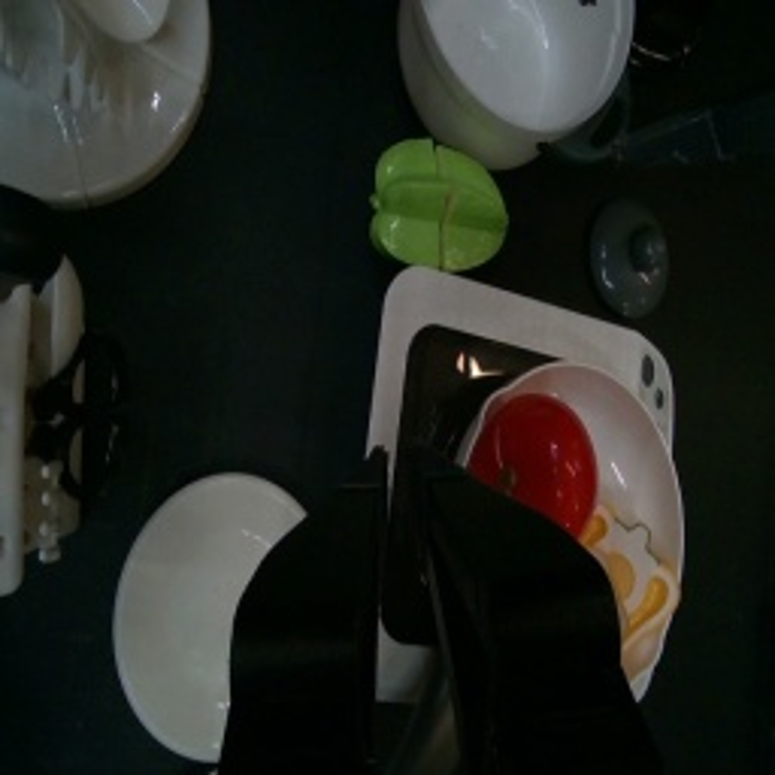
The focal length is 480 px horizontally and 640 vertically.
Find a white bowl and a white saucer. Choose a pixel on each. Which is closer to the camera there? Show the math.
White bowl: at (494, 83), depth ≈ 26.4 cm
White saucer: at (183, 579), depth ≈ 21.9 cm
Compare the depths: 21.9 < 26.4
Closer: white saucer
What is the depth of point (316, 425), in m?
0.245
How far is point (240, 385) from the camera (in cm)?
23.7
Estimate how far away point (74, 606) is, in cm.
21.5
